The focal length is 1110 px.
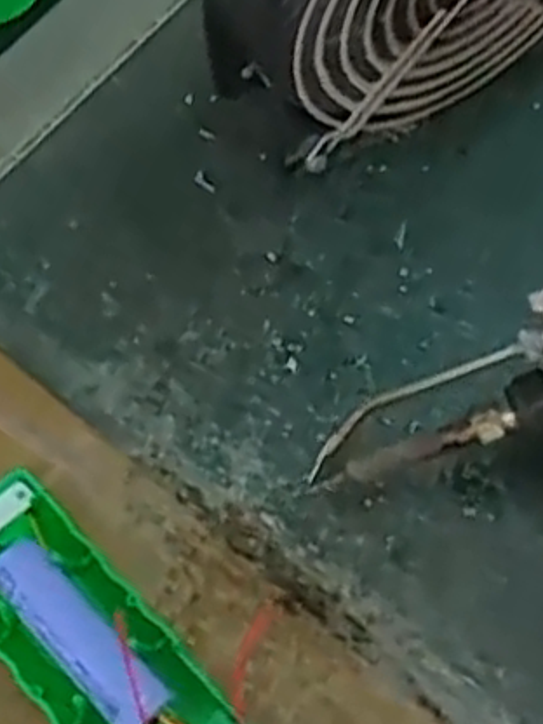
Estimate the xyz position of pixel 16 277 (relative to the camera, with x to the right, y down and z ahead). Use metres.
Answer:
(-0.092, -0.030, 0.394)

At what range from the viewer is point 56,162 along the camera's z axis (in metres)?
0.40

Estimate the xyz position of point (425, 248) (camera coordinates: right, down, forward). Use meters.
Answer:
(0.055, -0.041, 0.399)

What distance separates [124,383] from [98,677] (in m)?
0.11

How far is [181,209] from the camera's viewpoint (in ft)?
1.32

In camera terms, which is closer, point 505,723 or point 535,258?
point 505,723

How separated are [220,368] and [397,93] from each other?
114mm

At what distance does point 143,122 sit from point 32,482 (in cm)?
14.6

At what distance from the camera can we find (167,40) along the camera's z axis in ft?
1.39

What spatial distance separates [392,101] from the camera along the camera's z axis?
1.275ft

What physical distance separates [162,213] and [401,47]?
0.10m

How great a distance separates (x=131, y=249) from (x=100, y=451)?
0.08 m

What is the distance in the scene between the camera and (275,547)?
0.36 m

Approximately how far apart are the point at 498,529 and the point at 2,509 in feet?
0.52

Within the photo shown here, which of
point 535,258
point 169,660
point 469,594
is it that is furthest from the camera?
point 535,258

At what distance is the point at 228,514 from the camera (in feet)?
1.19

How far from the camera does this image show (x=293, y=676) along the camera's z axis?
0.34 m

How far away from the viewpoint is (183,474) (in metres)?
0.37

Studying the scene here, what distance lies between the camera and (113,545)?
0.35m

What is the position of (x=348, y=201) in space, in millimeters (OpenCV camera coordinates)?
(28, -58, 401)

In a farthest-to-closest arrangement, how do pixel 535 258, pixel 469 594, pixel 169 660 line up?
1. pixel 535 258
2. pixel 469 594
3. pixel 169 660

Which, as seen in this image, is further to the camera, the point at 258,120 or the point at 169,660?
the point at 258,120

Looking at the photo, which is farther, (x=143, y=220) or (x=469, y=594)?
(x=143, y=220)
